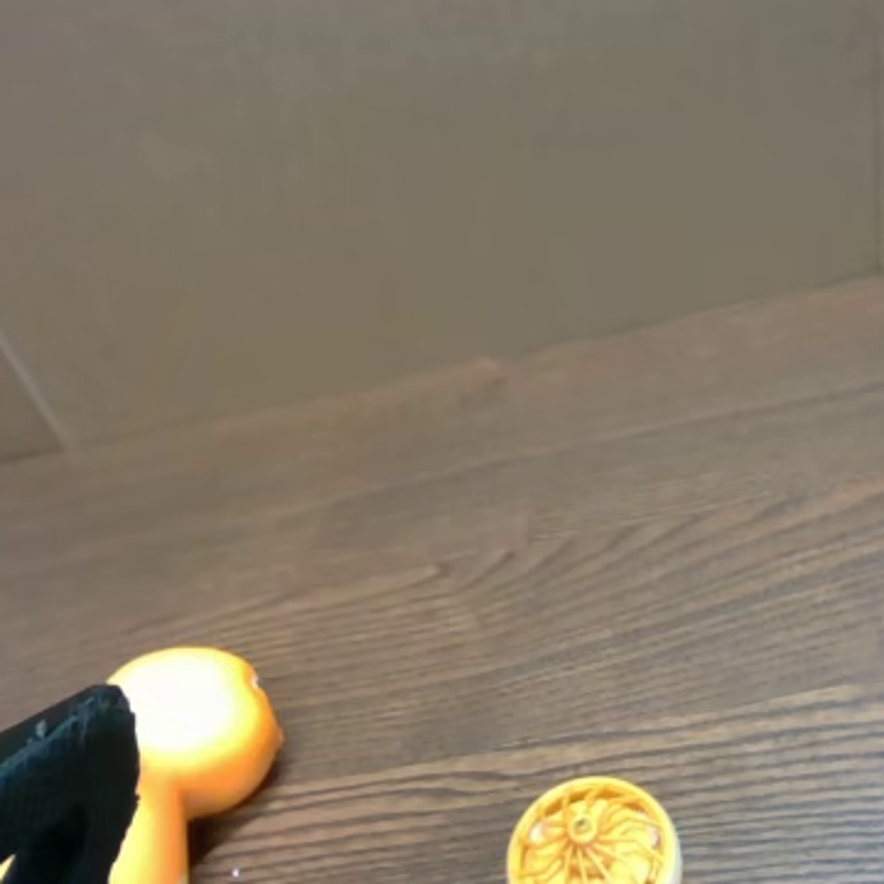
**Question:** Suppose the orange toy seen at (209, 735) stays put and the yellow disc gets nudged away from it. Seen from the camera, does the yellow disc slide left or right?
**Answer:** right

**Question:** A puck slides from the orange toy horizontally toward the left border of the image. Will it go over the image's central vertical line?
**Answer:** no

**Question:** Compared with panning left, does panning the camera right carry less or more chance of the yellow disc blocking the middle of the view?
**Answer:** more

